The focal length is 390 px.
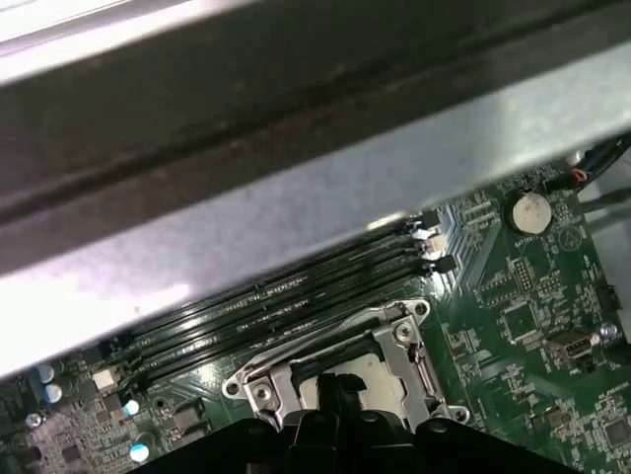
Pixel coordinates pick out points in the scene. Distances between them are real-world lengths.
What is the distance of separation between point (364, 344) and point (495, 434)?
0.08 metres

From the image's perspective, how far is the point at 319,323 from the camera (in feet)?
0.59

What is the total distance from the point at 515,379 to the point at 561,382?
25mm

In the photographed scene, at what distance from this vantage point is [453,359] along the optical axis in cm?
18.7

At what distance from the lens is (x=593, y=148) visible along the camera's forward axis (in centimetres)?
20.5

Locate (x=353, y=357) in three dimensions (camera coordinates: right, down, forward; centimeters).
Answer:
(1.8, 5.2, 17.5)

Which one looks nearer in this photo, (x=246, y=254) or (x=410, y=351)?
(x=246, y=254)

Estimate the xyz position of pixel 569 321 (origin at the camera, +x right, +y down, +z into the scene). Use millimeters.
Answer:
(128, 40, 194)

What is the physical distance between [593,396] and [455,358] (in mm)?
77

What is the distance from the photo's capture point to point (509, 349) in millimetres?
190

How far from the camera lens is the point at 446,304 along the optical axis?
0.612ft

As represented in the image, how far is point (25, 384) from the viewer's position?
16.7 centimetres

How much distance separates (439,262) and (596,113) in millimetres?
142

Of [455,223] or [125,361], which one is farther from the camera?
[455,223]

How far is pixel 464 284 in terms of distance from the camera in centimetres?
18.7

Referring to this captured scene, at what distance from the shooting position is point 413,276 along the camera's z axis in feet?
0.60

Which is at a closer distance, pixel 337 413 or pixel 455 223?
pixel 337 413
